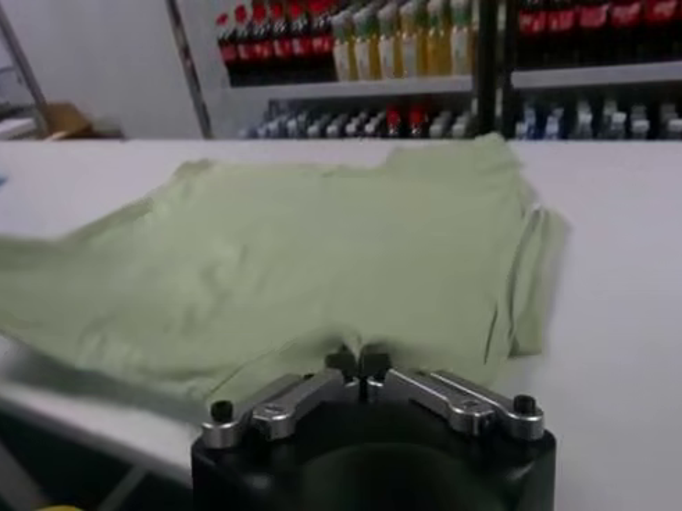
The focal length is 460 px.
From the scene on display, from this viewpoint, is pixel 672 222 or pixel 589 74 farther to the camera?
pixel 589 74

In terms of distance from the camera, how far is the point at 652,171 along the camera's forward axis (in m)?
0.54

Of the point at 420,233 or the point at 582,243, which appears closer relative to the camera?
the point at 582,243

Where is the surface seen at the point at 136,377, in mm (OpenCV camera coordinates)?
(-158, 94, 356)

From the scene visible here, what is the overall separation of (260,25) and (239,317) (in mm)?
1349

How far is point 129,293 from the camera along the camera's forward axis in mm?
477

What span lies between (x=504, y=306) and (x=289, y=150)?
0.51 metres

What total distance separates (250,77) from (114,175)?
3.007 feet

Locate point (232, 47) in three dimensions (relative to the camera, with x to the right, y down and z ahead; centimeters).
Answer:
(-36.8, -70.3, 156.7)

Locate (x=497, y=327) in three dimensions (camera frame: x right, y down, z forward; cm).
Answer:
(12.4, 5.7, 36.1)

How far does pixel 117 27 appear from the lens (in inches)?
95.36

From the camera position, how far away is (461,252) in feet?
1.50

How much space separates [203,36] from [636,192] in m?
2.28

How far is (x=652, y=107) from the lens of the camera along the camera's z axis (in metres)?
1.30

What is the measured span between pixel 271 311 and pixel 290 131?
129.4 cm

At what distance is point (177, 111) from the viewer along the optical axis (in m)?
2.60

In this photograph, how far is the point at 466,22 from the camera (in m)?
1.26

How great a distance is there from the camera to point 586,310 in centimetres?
37.0

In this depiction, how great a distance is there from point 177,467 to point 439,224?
34.6 cm

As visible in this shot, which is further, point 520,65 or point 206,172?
point 520,65

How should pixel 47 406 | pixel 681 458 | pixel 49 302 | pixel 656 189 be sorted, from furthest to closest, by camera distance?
pixel 656 189
pixel 49 302
pixel 47 406
pixel 681 458

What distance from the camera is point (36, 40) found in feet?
8.78

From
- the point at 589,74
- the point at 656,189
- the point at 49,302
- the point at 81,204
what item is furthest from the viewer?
the point at 589,74
